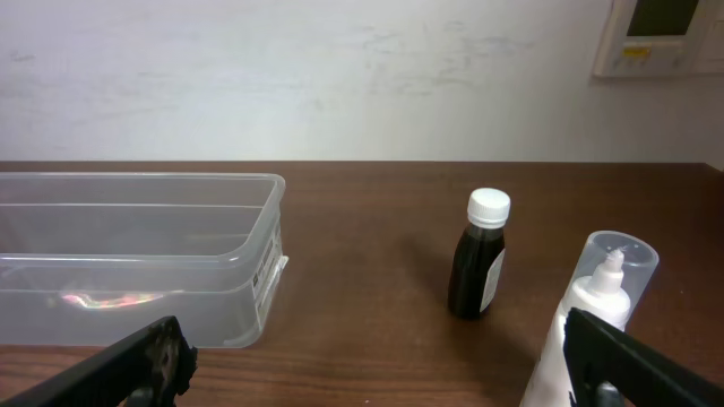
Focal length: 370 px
Input: how far do I still have to push forward to be even with the white bottle at pixel (596, 294)
Reply in plain English.
Output: Looking down the gripper's axis, the fingertips are behind the white bottle at pixel (596, 294) by 2.7 inches.
Input: Determine if the end effector, advanced 4.2 inches along its pointing direction, would still be short of the dark cylindrical bottle at pixel (481, 244). (Y/N)
Output: Y
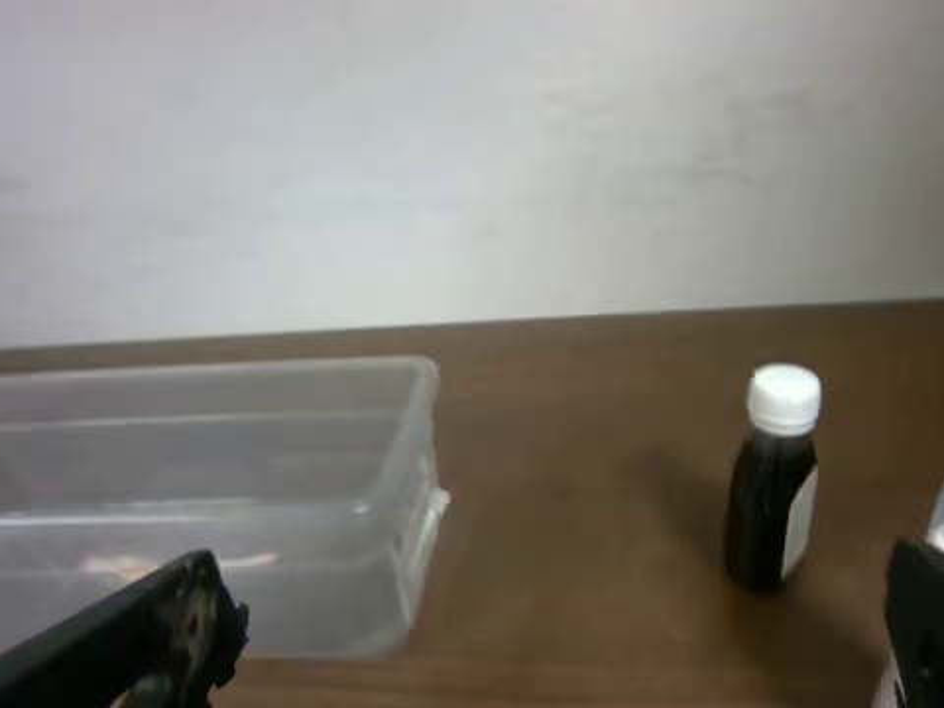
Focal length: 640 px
Input: how far do I still have to push forward to be even with the dark cylindrical bottle at pixel (777, 469)
Reply in plain English.
Output: Looking down the gripper's axis, the fingertips are behind the dark cylindrical bottle at pixel (777, 469) by 6.7 inches.
Input: Determine if the end effector, advanced 7.5 inches along its pointing direction, would still be short of the container at pixel (87, 472). (Y/N)
Output: Y
